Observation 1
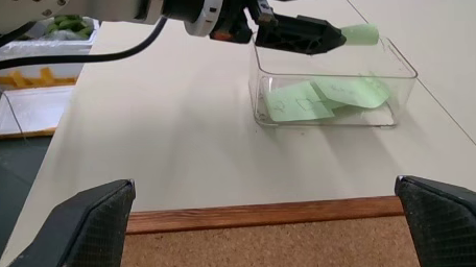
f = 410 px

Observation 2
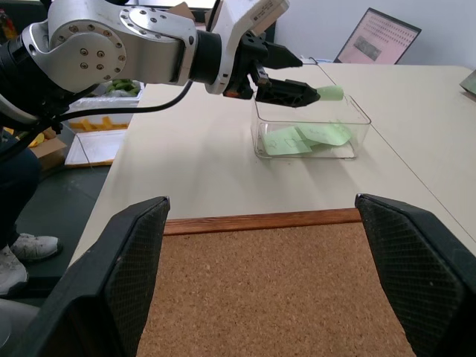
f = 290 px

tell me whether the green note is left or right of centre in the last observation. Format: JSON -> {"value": "right"}
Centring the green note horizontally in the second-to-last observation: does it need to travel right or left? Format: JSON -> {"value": "left"}
